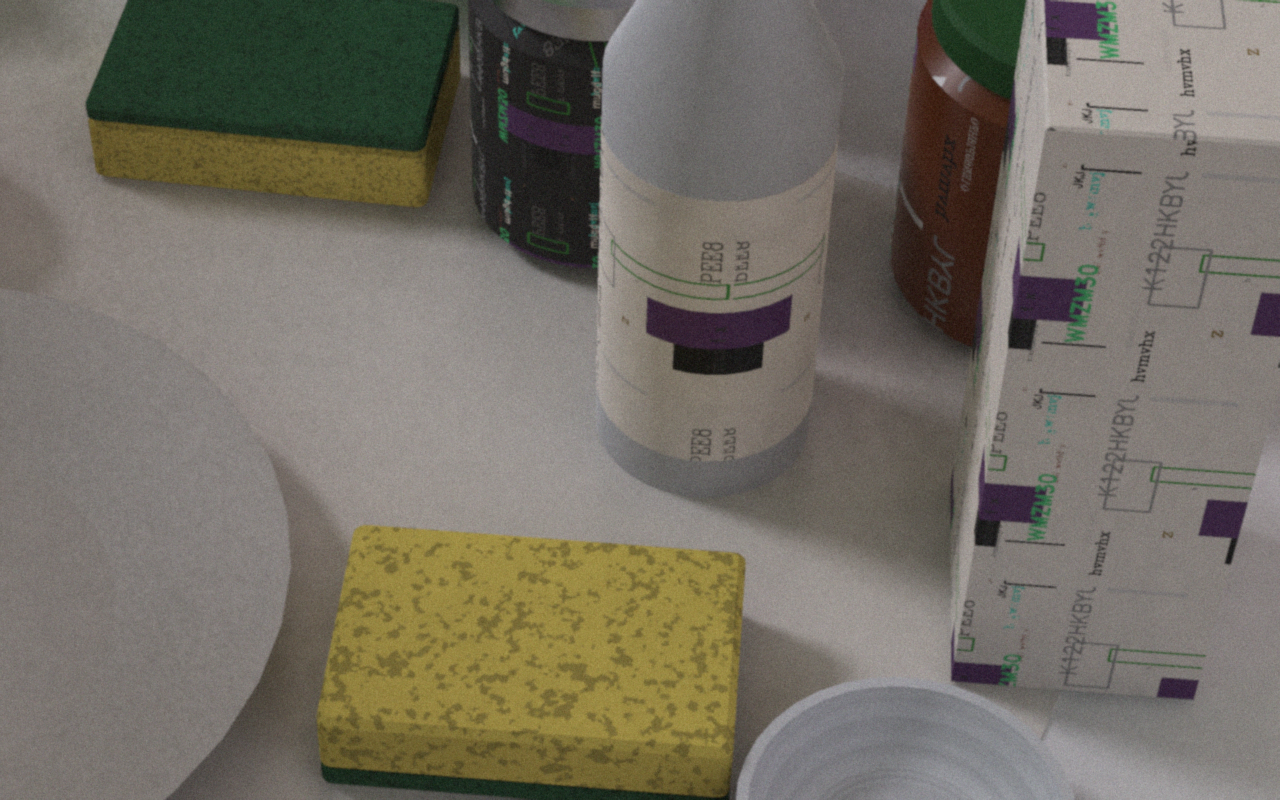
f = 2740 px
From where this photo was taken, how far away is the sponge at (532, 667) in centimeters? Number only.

68.8

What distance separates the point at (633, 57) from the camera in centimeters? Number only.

67.8

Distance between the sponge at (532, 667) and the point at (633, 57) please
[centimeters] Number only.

15.4

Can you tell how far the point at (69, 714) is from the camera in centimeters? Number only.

70.2

